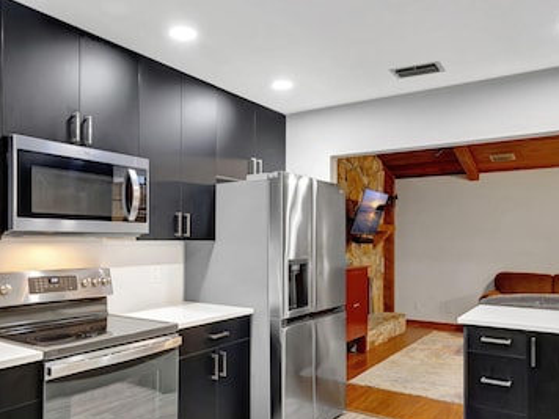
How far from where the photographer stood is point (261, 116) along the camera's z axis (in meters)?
4.03

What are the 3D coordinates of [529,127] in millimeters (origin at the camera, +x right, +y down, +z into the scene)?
(1645, -536, 3293)

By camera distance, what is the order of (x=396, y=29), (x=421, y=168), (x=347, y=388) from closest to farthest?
(x=396, y=29) → (x=347, y=388) → (x=421, y=168)

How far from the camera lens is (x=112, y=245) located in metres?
3.00

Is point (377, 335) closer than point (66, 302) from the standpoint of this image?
No

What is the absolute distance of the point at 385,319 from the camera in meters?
6.81

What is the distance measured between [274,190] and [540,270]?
5.51 m

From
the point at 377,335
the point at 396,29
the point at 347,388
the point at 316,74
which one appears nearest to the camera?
the point at 396,29

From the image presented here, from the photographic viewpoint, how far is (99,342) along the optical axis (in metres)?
2.16

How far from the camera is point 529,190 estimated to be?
23.6 ft

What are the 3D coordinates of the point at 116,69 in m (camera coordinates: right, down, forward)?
(-0.93, -0.79, 2.75)

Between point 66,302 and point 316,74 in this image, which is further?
point 316,74

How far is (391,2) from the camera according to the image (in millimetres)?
2322

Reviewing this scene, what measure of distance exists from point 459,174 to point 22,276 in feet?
22.0

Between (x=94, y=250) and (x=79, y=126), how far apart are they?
2.58 feet

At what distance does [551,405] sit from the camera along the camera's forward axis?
8.44ft

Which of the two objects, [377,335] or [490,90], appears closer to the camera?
[490,90]

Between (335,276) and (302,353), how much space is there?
26.4 inches

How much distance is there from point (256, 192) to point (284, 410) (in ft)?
4.64

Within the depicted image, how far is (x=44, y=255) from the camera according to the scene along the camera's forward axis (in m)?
2.61

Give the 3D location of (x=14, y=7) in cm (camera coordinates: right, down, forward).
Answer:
(-124, -95, 226)

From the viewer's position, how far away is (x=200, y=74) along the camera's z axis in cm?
327

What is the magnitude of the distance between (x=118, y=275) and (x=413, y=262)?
5.86 metres
